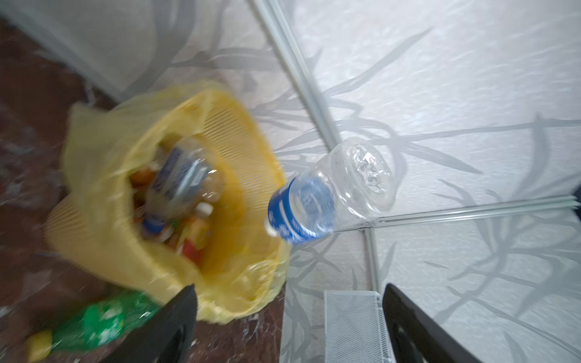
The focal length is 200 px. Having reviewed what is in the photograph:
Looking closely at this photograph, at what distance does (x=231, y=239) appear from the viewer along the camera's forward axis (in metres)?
0.393

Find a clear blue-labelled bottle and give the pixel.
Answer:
(330, 201)

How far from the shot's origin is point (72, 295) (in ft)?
1.096

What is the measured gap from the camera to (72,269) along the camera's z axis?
0.340m

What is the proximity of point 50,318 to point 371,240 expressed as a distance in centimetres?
86.5

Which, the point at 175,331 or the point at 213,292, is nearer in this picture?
the point at 175,331

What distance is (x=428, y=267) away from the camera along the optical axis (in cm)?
72.3

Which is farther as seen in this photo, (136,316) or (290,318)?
(290,318)

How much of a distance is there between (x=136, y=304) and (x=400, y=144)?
0.635m

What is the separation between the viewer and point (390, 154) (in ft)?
1.768

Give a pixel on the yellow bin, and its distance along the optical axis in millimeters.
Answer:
(239,132), 348 millimeters

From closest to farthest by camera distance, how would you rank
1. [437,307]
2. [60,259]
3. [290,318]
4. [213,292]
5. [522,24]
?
[213,292] → [522,24] → [60,259] → [437,307] → [290,318]

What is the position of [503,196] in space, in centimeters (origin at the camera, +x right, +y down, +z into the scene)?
(69.5, 4.6, 65.8)

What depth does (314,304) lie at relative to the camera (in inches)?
32.72

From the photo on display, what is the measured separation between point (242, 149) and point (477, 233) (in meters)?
0.836

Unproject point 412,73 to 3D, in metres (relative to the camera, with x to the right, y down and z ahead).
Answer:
(0.224, -0.182, 0.369)

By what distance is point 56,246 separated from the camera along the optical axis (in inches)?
12.36

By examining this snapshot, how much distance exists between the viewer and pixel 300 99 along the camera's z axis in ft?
1.407

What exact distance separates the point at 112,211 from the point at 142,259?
0.141ft
